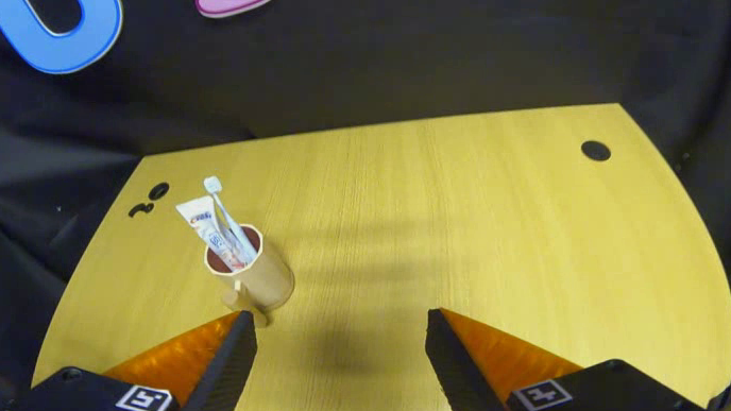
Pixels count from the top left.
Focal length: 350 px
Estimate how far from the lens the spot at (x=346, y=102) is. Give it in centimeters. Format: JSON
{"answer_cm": 55.7}
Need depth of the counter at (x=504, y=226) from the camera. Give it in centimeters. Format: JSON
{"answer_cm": 43.2}
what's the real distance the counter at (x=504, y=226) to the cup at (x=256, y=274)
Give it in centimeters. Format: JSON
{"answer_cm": 32.0}
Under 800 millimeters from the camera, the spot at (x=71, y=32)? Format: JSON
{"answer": true}
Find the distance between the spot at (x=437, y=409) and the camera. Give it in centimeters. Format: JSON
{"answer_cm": 29.5}
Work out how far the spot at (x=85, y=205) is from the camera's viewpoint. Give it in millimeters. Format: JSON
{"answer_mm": 701}
